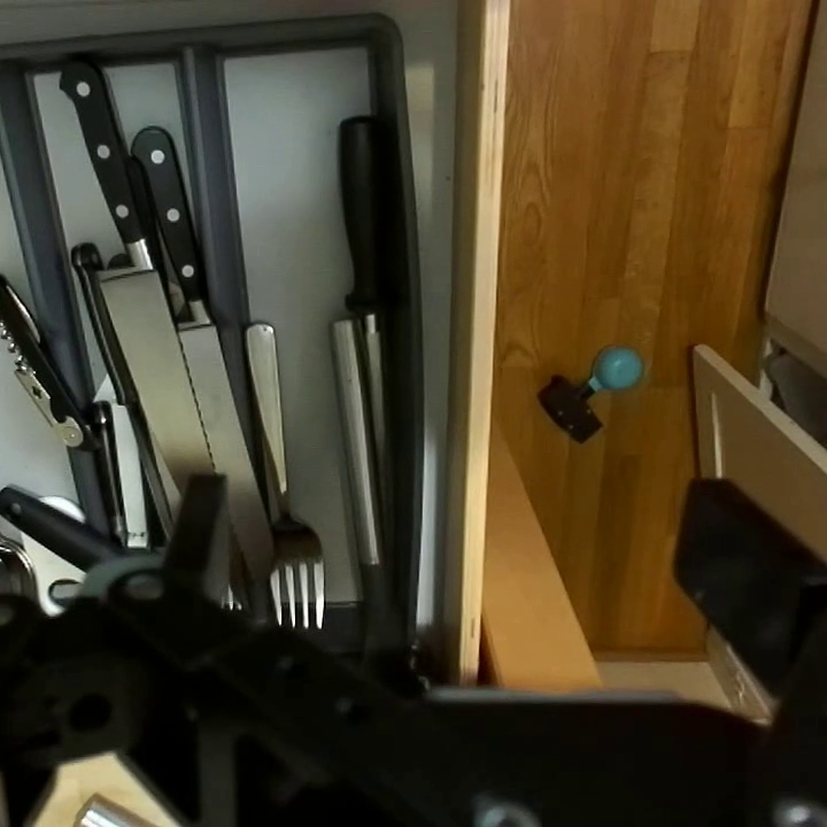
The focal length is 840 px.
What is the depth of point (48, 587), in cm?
61.4
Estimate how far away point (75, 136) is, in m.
0.483
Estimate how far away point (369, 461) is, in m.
0.525
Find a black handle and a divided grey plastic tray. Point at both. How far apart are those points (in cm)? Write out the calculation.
Black handle: pixel (83, 78), depth ~ 45.2 cm
Divided grey plastic tray: pixel (1, 67), depth ~ 45.6 cm
Difference in the image plane ~ 4.6 cm
Depth difference = 45.6 - 45.2 = 0.4 cm
Total distance = sqrt(difference in the image plane**2 + depth difference**2) = sqrt(4.6**2 + 0.4**2) = 4.6 cm
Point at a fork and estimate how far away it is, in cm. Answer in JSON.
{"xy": [298, 543], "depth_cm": 58.5}
